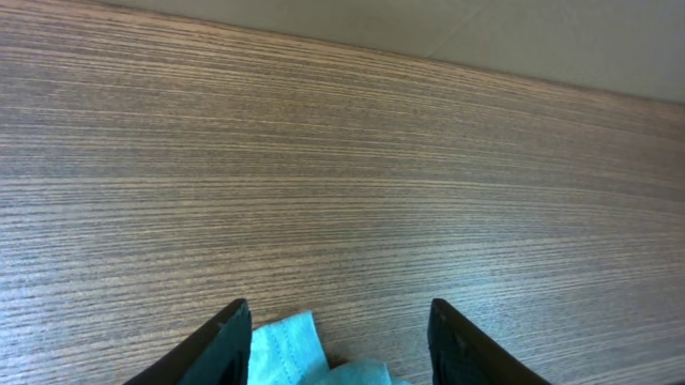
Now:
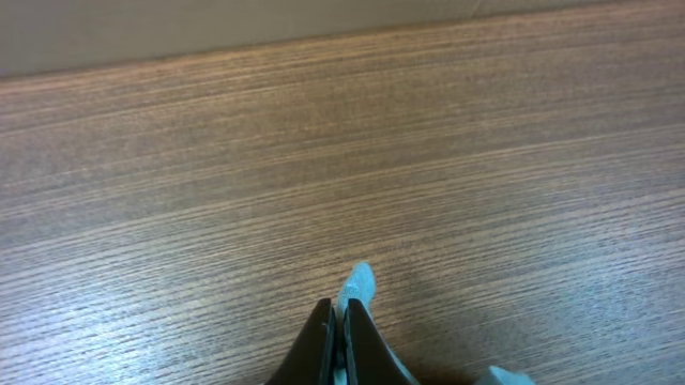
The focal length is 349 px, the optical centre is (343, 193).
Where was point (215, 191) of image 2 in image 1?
[157, 165]
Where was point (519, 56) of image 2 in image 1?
[458, 103]
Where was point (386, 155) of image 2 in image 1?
[335, 164]
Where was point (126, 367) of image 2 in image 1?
[14, 344]
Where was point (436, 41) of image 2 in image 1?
[394, 70]
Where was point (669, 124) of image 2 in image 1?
[551, 186]
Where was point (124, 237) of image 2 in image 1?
[36, 196]
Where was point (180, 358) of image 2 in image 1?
[87, 338]
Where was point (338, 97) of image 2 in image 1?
[299, 99]
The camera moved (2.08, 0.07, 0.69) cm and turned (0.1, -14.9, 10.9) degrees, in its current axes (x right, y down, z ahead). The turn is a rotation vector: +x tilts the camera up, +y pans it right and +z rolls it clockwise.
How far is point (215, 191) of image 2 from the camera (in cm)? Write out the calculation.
Same point in image 1: (157, 165)
Lens distortion: small
Without the rotation = (157, 165) rotated by (-0.1, 14.9, -10.9) degrees = (259, 192)
Disparity in x = 259 − 215 = 44 px
Pixels from centre = 259 − 343 = -84 px
Depth = (focal length × move right − pixels from centre × move ahead) / disparity = (349 × 2.08 − (-84) × 0.69) / 44 = (725.92 − (-57.96)) / 44 = 783.88 / 44 = 17.8 cm
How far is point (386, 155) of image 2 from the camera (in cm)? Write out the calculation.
Same point in image 1: (335, 164)
Lens distortion: small
Without the rotation = (335, 164) rotated by (-0.1, 14.9, -10.9) degrees = (421, 157)
Disparity in x = 421 − 386 = 35 px
Pixels from centre = 421 − 343 = 78 px
Depth = (focal length × move right − pixels from centre × move ahead) / disparity = (349 × 2.08 − 78 × 0.69) / 35 = (725.92 − 53.82) / 35 = 672.1 / 35 = 19.2 cm
